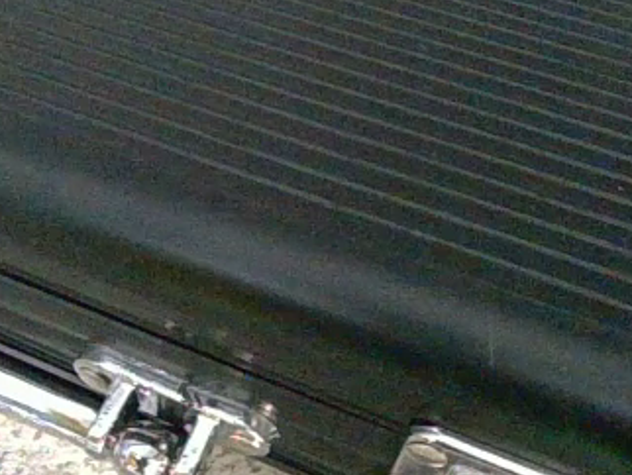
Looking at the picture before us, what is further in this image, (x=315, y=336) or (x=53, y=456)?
(x=53, y=456)

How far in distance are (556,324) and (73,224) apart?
0.225 ft

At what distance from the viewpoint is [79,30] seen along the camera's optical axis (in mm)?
131

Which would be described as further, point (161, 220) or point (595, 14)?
point (595, 14)

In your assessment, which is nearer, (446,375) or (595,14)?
(446,375)

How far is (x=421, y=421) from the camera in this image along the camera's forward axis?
10.7cm

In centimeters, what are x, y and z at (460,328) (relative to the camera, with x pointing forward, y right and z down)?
(10.4, 1.9, 1.2)

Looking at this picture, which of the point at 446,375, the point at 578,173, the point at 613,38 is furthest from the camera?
the point at 613,38

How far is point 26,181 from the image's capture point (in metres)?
0.111

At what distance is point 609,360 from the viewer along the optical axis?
0.103 metres

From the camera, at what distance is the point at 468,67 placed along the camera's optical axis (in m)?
0.137

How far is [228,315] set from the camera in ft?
0.348

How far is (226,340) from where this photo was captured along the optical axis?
0.109 m

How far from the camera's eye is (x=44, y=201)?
11.0 centimetres

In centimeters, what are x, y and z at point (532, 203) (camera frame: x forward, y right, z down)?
(11.9, 3.3, -0.5)

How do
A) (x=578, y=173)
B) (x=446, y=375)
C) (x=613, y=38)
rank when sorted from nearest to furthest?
(x=446, y=375) → (x=578, y=173) → (x=613, y=38)

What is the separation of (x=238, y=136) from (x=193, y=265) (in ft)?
0.083

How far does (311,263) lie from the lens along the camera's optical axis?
0.355 ft

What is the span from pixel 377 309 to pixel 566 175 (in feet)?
0.135

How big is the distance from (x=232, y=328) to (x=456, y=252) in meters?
0.034

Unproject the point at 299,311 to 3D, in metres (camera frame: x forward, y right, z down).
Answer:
(0.105, -0.002, 0.010)

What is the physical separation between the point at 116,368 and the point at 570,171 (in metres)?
0.078
